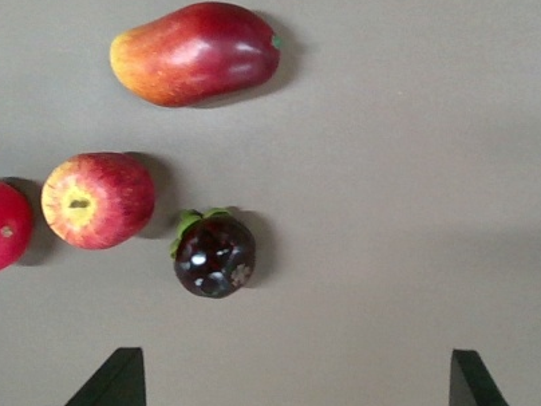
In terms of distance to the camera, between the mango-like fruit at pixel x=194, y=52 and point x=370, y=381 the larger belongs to point x=370, y=381.
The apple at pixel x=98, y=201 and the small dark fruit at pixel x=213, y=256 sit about 8.7 cm from each other.
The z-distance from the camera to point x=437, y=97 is 35.6 cm.
